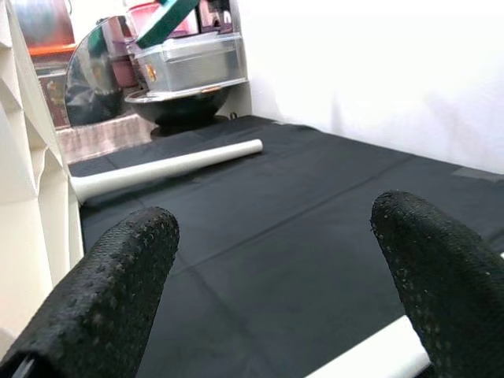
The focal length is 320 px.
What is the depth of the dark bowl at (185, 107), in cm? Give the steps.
Real size ≈ 28.6 cm
Opposite edges: (134, 109), (221, 106)
Size in pixels = √((221 - 134)² + (109 - 106)²) = 87 px
Depth = focal length × real size / size in pixels = 320 × 28.6 / 87 = 105.2 cm
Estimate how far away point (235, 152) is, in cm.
67.2
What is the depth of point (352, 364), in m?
0.215
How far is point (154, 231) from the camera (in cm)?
8.4
